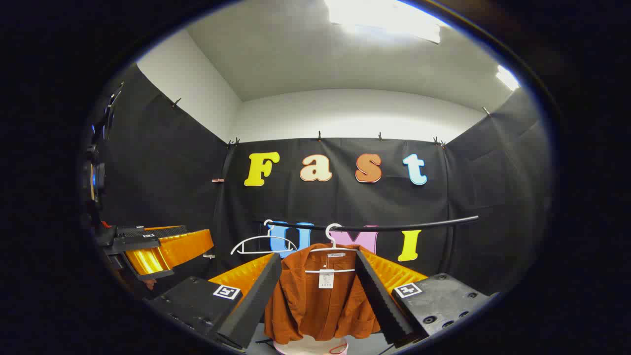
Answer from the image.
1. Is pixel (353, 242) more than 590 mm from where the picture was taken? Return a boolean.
True
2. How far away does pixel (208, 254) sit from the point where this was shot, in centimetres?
84.1 cm, roughly.
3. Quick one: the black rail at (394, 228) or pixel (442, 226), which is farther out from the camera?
The black rail at (394, 228) is further away.
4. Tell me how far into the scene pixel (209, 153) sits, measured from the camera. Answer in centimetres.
Maybe 99.2 cm.
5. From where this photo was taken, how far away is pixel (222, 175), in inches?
44.9 in or so.
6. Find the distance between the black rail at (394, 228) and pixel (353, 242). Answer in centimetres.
I'd say 60.1 cm.
